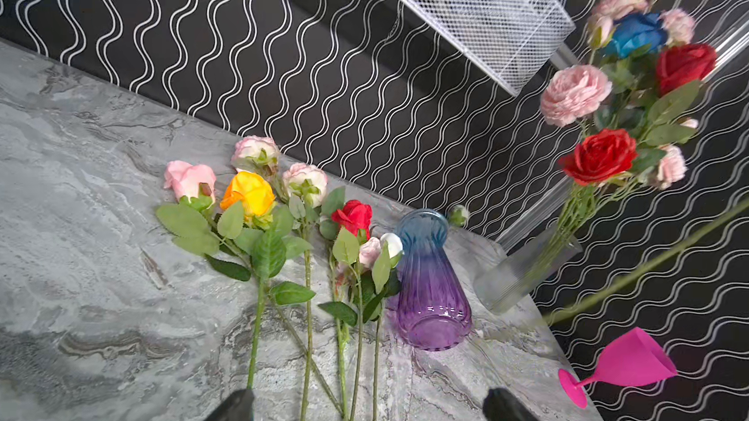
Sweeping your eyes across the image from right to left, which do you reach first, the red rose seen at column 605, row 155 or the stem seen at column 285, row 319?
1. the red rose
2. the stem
1
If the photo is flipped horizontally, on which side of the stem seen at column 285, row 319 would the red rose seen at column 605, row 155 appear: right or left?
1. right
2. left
2
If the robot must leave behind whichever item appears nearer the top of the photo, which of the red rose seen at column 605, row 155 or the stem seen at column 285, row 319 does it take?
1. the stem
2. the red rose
1
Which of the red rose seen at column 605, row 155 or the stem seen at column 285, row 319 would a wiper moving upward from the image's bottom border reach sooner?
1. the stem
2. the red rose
1
